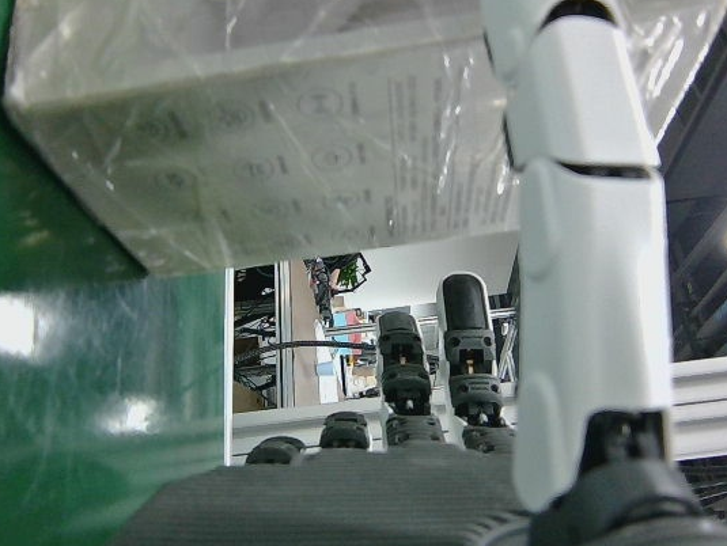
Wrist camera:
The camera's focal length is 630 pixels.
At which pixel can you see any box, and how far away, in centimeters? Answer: (317, 99), 12.9 centimetres
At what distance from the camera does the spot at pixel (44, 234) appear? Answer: 14.6 centimetres.
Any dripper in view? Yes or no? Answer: No.
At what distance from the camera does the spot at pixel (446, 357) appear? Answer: 21.1 centimetres.
